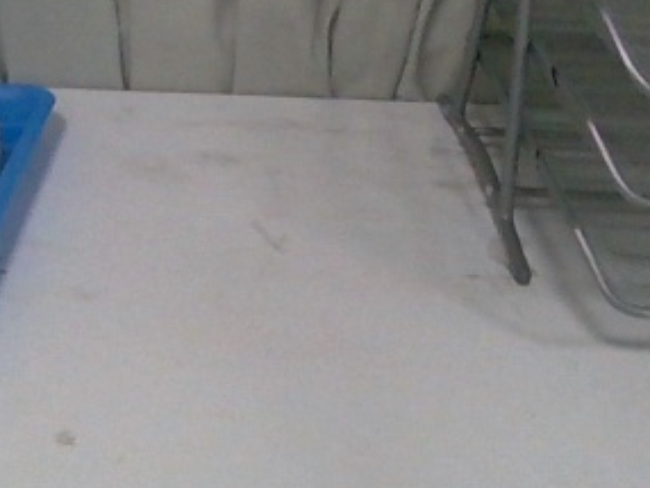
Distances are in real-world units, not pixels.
distance from pixel column 271, row 214 to pixel column 305, row 207: 0.03 m.
pixel column 603, row 293 → pixel column 287, row 114 length: 0.32 m.
distance camera to pixel column 589, row 348: 0.54 m.
distance from pixel column 589, row 348 to pixel column 392, row 405: 0.13 m.
proximity winner pixel column 392, row 405 vs pixel column 603, row 293: Pixel column 392, row 405.
pixel column 17, row 17 distance from lens: 0.72 m.
camera depth of pixel column 305, row 207: 0.65 m.
